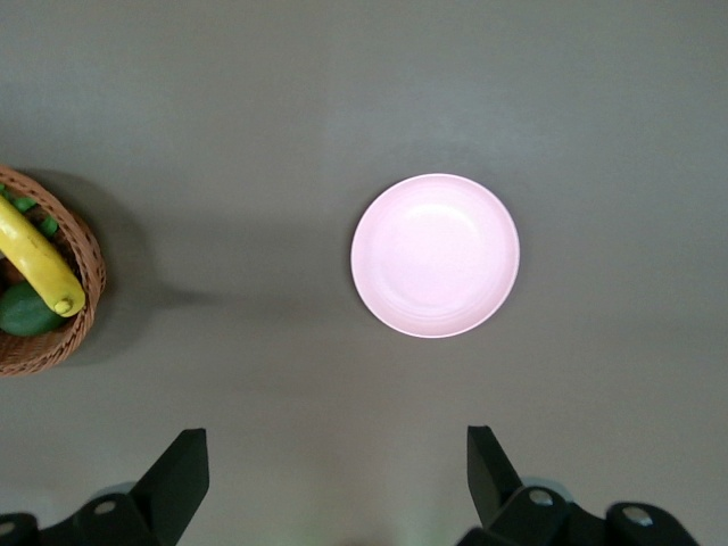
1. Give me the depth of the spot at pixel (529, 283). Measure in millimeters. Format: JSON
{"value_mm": 547}
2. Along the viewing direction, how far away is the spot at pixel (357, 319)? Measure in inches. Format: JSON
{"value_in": 22.0}
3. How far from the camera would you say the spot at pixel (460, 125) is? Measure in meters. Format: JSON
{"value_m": 0.505}
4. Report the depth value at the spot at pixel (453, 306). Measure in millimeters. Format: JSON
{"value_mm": 546}
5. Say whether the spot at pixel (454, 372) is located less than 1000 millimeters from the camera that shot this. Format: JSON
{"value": true}
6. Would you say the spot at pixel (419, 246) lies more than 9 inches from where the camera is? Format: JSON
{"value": true}
